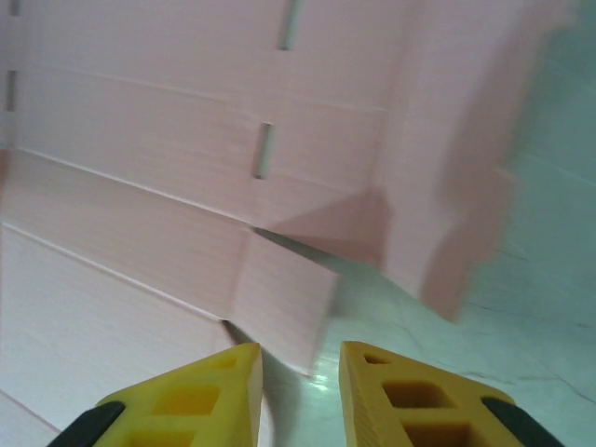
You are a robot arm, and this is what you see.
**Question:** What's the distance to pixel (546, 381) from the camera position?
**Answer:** 11 cm

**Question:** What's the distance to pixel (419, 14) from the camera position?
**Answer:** 11 cm

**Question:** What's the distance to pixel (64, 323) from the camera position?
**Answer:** 19 cm

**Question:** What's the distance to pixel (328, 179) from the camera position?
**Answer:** 13 cm

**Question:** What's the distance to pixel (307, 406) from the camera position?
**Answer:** 14 cm

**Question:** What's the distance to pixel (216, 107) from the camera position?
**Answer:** 14 cm

